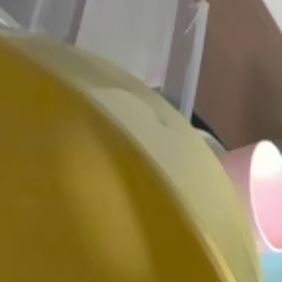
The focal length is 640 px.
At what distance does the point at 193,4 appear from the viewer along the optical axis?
1.130 ft

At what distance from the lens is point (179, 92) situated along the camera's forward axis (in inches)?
12.27

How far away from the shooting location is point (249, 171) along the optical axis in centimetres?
40.2

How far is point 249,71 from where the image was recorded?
690 mm

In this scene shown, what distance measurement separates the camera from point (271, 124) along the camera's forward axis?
2.350 feet

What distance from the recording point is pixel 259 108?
0.694 meters
